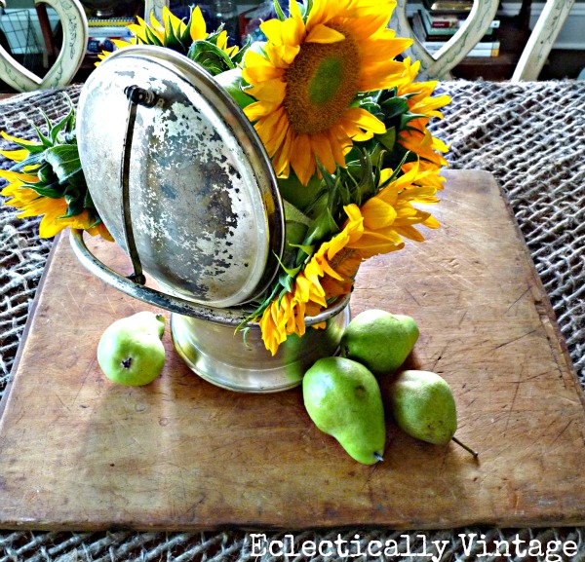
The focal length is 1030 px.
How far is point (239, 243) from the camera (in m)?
0.731
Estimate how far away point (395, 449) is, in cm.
83.9
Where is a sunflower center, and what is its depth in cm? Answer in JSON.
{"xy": [322, 85], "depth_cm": 72.0}
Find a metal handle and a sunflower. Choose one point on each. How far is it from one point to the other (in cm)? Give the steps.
Metal handle: pixel (173, 300), depth: about 76.9 cm
Sunflower: pixel (307, 290), depth: about 71.6 cm
Offset across the image: about 10.0 cm
Depth offset = 76.9 - 71.6 = 5.3 cm
Total distance = sqrt(offset across the image^2 + depth offset^2) = sqrt(10.0^2 + 5.3^2) = 11.3 cm
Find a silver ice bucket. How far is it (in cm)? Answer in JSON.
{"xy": [191, 212], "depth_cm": 72.2}
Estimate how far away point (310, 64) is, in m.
0.707
